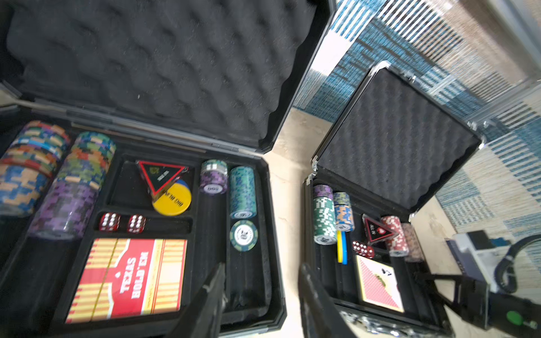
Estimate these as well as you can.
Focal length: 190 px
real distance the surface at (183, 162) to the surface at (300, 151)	27.3 centimeters
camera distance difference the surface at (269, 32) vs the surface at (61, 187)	4.2 centimeters
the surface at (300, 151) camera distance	45.4 centimeters
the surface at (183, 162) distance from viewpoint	27.9 centimeters
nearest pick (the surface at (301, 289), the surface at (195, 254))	The surface at (301, 289)
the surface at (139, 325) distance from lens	16.9 centimeters
